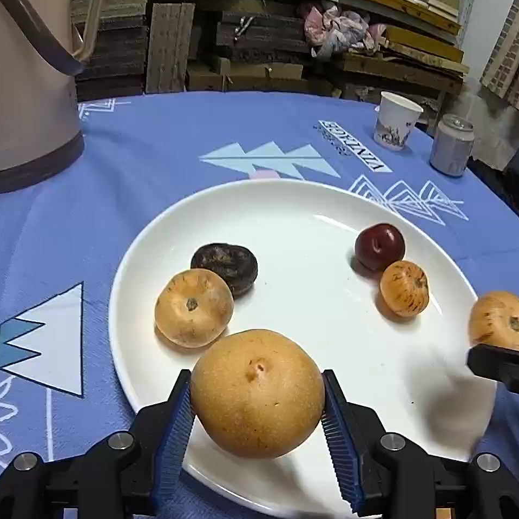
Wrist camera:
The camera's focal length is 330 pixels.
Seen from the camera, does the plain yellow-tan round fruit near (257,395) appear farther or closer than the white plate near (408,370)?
closer
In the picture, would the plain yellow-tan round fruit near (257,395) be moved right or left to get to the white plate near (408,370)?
right
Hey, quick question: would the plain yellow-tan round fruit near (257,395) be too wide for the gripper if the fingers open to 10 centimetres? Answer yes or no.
no
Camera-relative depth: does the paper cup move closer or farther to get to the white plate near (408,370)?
closer
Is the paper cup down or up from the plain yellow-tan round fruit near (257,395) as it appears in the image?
up
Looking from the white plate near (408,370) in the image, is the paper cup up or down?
up
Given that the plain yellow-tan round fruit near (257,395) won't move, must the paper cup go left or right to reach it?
left
